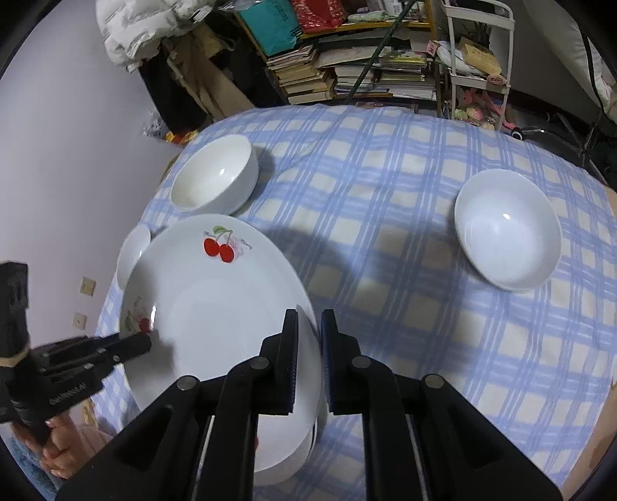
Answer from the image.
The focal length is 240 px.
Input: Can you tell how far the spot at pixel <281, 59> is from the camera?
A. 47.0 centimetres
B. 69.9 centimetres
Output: B. 69.9 centimetres
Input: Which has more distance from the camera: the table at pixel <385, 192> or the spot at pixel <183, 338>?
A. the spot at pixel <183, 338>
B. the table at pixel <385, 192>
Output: B. the table at pixel <385, 192>
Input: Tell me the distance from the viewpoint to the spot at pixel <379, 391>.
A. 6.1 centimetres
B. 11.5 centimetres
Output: A. 6.1 centimetres
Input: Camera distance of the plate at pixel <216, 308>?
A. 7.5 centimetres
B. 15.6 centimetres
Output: B. 15.6 centimetres
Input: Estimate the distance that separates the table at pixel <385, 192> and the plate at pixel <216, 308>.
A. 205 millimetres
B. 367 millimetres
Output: A. 205 millimetres
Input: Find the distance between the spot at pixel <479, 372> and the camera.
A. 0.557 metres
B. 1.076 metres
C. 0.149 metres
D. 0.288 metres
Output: C. 0.149 metres
